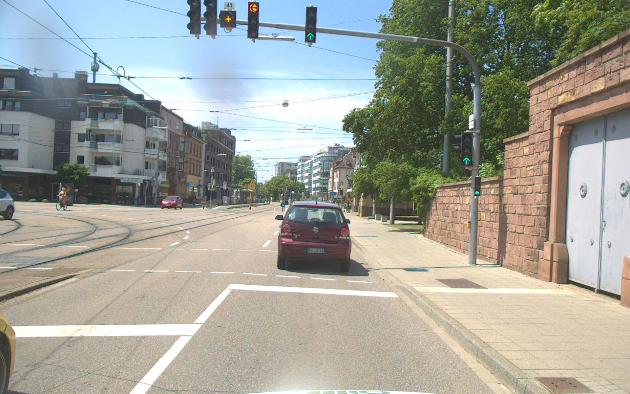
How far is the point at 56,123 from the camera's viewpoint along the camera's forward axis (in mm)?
68705

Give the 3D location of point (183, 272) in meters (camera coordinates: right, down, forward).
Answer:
(-2.70, 1.49, 10.50)

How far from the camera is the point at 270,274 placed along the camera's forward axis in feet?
35.2

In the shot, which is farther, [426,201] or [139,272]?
[426,201]

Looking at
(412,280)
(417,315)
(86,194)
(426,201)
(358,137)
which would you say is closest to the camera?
(417,315)

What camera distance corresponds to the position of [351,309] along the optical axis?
7562mm

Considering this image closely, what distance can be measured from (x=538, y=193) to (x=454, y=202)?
6691 millimetres

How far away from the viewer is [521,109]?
18039 millimetres

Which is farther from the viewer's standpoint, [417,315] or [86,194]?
[86,194]

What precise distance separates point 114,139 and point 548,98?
64.1 metres

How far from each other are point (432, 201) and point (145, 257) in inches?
453

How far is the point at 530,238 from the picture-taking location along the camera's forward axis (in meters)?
11.2

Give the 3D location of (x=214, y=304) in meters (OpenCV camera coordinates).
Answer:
(-1.48, 1.48, 7.43)

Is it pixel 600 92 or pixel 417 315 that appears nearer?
pixel 417 315

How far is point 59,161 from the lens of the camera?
2701 inches

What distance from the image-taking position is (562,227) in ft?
33.4

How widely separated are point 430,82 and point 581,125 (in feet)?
44.9

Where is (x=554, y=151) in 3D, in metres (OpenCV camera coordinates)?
(4.60, -0.80, 10.42)

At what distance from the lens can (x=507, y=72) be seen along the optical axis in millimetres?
21956

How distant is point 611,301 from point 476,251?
5196 mm

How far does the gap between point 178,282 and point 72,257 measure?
5.28m

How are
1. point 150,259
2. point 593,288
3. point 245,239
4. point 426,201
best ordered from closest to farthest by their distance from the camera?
point 593,288
point 150,259
point 245,239
point 426,201

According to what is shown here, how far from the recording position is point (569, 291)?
29.8 feet
